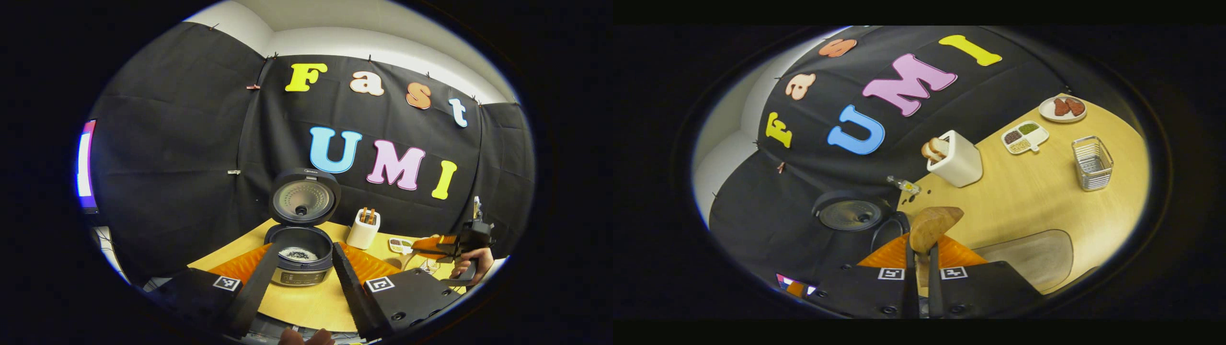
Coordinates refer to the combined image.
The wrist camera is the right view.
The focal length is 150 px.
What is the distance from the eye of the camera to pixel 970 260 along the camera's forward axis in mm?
85

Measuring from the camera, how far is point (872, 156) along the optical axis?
0.812 metres

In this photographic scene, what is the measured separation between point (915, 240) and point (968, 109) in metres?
0.656

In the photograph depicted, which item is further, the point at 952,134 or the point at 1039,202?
the point at 952,134

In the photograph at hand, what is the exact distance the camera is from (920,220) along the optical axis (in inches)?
4.66

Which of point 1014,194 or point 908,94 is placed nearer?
point 1014,194

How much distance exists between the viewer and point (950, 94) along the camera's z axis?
0.497m

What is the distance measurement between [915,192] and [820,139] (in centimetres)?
71.2

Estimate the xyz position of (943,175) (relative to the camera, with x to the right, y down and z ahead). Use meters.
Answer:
(0.076, -0.032, 0.475)

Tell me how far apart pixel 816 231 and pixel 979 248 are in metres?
1.175

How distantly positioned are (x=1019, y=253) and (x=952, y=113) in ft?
2.134

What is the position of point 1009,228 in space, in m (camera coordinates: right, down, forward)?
(0.222, 0.125, 0.292)

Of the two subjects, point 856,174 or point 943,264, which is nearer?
point 943,264

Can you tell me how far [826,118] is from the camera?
580 millimetres

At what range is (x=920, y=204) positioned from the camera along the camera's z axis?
702mm

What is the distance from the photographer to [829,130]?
2.131 ft

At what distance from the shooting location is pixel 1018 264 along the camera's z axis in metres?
0.202
